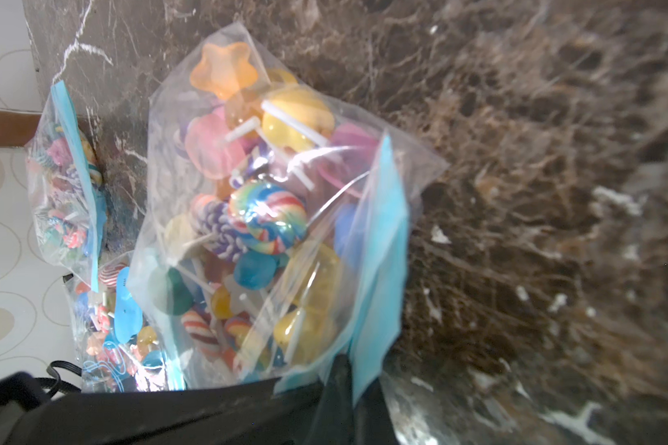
[request] What is the two-direction offset between the gripper axis and the marble at x=565, y=77?
A) 4.6 cm to the right / 8.5 cm up
B) 4.6 cm to the left / 8.5 cm down
C) 4.6 cm to the right / 8.5 cm down
D) 4.6 cm to the left / 8.5 cm up
[reply] A
[request] Check whether the ziploc bag at x=65, y=178 lies right of the TCP.
A) No
B) Yes
[reply] A
[request] What's the remaining forward stroke to the ziploc bag at x=65, y=178?
A) 2.0 cm
B) 8.4 cm
C) 17.2 cm
D) 4.1 cm
[reply] C
